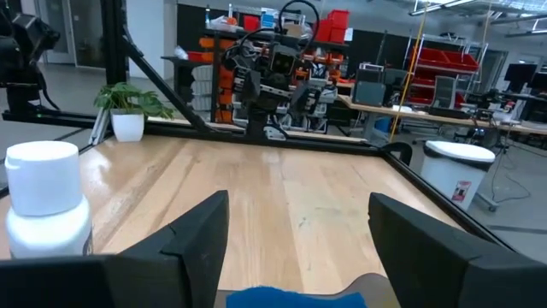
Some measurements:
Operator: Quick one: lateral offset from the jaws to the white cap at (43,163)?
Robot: left 110 millimeters
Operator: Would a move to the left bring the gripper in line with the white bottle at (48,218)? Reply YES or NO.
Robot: YES
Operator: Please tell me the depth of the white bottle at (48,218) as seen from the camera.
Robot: 127 millimeters
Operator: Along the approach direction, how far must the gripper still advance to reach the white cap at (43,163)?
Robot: 13 millimeters
